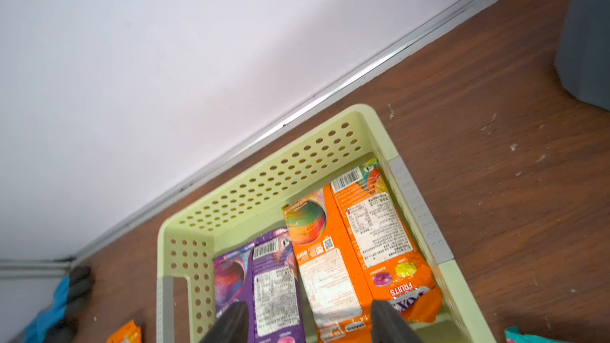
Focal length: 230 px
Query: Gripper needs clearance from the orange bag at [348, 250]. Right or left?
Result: left
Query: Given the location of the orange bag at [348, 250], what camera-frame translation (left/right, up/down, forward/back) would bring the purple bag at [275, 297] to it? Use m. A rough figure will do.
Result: 0.08 to the right, 0.05 up and 0.01 back
